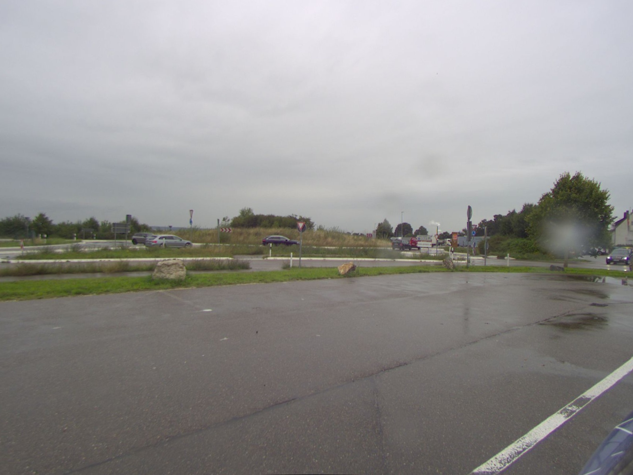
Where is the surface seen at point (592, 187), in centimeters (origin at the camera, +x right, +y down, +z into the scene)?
(1596, -280, 2294)

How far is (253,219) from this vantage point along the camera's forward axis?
66775 millimetres

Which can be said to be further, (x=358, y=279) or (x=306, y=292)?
(x=358, y=279)

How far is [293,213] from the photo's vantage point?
72.1 meters

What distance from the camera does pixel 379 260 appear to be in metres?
34.4

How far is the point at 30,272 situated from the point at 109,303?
1512 cm

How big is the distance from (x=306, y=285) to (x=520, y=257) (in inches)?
1619

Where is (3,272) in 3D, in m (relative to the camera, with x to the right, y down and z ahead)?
(-14.67, 1.57, 18.24)

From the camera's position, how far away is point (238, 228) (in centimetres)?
6262

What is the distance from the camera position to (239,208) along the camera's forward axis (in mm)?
75564

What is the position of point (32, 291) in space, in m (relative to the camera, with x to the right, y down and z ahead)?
(-6.12, 1.13, 8.39)

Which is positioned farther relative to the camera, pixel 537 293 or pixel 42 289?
pixel 537 293

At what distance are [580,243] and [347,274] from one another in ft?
60.2

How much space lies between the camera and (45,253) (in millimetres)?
26997

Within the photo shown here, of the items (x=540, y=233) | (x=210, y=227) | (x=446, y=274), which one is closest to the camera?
(x=446, y=274)

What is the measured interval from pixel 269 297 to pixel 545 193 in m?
22.1

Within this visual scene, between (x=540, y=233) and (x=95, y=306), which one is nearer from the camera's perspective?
(x=95, y=306)

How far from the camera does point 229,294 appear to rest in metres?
8.78

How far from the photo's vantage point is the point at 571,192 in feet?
74.2

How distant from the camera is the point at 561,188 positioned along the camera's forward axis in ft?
78.4

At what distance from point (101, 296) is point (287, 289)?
416cm

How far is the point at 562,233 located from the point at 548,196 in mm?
2344

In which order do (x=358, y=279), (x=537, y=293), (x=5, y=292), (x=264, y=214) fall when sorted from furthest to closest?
(x=264, y=214), (x=358, y=279), (x=537, y=293), (x=5, y=292)
